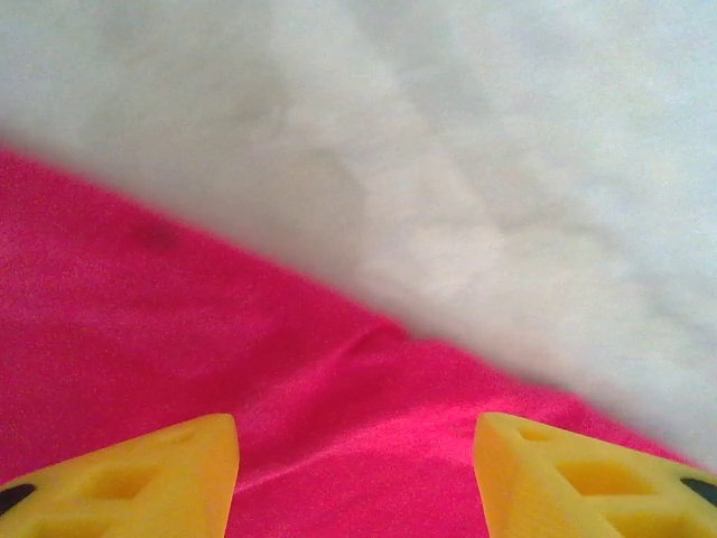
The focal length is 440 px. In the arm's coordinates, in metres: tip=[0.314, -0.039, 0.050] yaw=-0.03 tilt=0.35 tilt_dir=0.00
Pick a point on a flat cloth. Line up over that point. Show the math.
Flat cloth: pixel (337, 437)
Going straight down, the gripper lands at: (314, 353)
Error right in the image ~ 0.005 m
Error up in the image ~ -0.033 m
Image right, in the arm's axes = (cos(yaw), sin(yaw)) = (cos(-0.03), sin(-0.03)) = (1.000, -0.030)
Image up, in the arm's axes = (-sin(yaw), cos(yaw)) = (0.030, 1.000)
Move = error right * image right + error up * image up = 0.005 * (1.000, -0.030) + (-0.033) * (0.030, 1.000) = (0.004, -0.033) m
New position = tip + move = (0.314, -0.039) + (0.004, -0.033) = (0.318, -0.072) m
Distance to move = sqrt(0.004**2 + (-0.033)**2) = 0.033 m
Lined up to begin with (within 0.02 m)? 0.033 >= 0.02, so no
